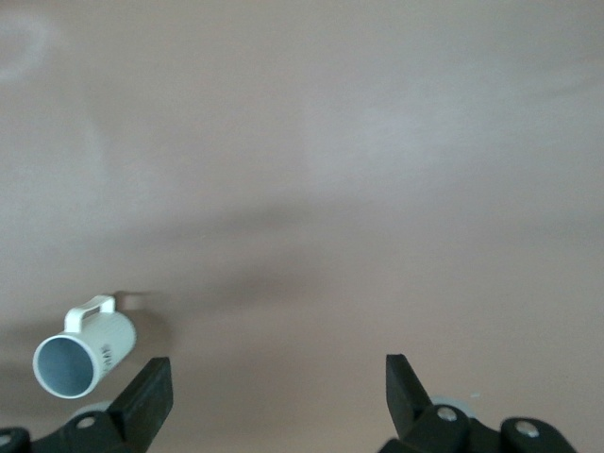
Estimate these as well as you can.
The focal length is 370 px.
- From the camera's point of view, is the spot at pixel 405,406 or the spot at pixel 31,310 farther away?
- The spot at pixel 31,310.
- does the spot at pixel 125,121 exceed 20 centimeters in distance from the camera
(yes/no)
- Yes.
- In this picture, how far from the camera is the spot at pixel 458,295? Answer in cm.
- 49.0 centimeters.
- Give the 3D distance separating the spot at pixel 270,142 and the spot at pixel 405,406. Answer in cm.
- 40.4 centimeters.
- Is the spot at pixel 534,349 in excess of 120 centimeters from the lens? (yes/no)
- No.
- So how far is the spot at pixel 125,121 from the spot at pixel 458,295? Answer in cm.
- 50.7 centimeters.
- Along the viewing direction, how far away is the spot at pixel 222,65? Answer in cm.
- 46.7 centimeters.
